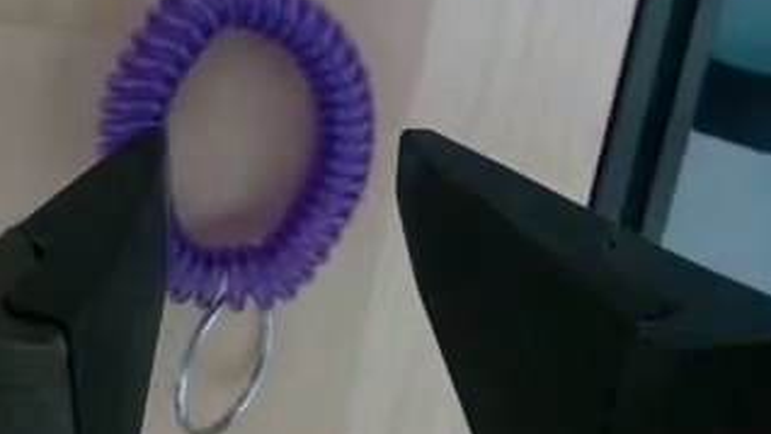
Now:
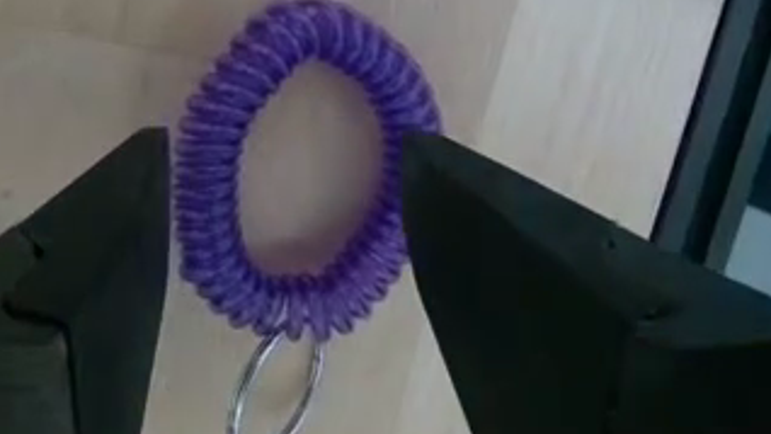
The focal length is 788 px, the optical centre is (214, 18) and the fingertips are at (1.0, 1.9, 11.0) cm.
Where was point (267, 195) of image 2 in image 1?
[196, 167]
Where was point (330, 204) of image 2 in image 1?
[264, 172]
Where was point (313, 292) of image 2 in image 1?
[254, 261]
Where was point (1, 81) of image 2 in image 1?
out of view
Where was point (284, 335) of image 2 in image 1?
[227, 307]
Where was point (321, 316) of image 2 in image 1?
[262, 285]
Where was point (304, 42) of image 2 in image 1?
[219, 12]
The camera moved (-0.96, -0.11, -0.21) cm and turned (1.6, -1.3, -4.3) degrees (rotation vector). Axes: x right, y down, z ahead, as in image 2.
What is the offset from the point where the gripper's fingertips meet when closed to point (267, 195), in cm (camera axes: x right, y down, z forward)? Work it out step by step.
Same point in image 1: (196, 167)
Lens distortion: small
With the camera's turn undone = (196, 167) rotated by (-1.6, 1.3, 4.3) degrees = (202, 189)
Disparity in x = 202 - 267 = -65 px
Pixels from centre = 202 - 214 = -12 px
Depth = (focal length × move right - pixels from centre × move ahead) / disparity = (788 × (-0.96) - (-12) × (-0.21)) / (-65) = (-756.48 - 2.52) / (-65) = -759 / (-65) = 11.7 cm
Right of the camera = (x - centre x) × depth / focal length = (267 - 214) × 11.7 / 788 = 0.8 cm
Down from the camera = (y - centre y) × depth / focal length = (195 - 18) × 11.7 / 788 = 2.6 cm
Offset = (right, down, depth) - fingertips = (0.8, 2.6, 11.7) - (1.0, 1.9, 11.0) = (-0.2, 0.7, 0.7) cm
Between the fingers? yes
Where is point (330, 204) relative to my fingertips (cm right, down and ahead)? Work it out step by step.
Same point in image 1: (264, 172)
Lens distortion: small
With the camera's turn undone = (264, 172) rotated by (-1.6, 1.3, 4.3) degrees = (270, 199)
Disparity in x = 270 - 330 = -60 px
Pixels from centre = 270 - 214 = 56 px
Depth = (focal length × move right - pixels from centre × move ahead) / disparity = (788 × (-0.96) - 56 × (-0.21)) / (-60) = (-756.48 - (-11.76)) / (-60) = -744.72 / (-60) = 12.4 cm
Right of the camera = (x - centre x) × depth / focal length = (330 - 214) × 12.4 / 788 = 1.8 cm
Down from the camera = (y - centre y) × depth / focal length = (204 - 18) × 12.4 / 788 = 2.9 cm
Offset = (right, down, depth) - fingertips = (1.8, 2.9, 12.4) - (1.0, 1.9, 11.0) = (0.8, 1.0, 1.4) cm
Between the fingers? maybe
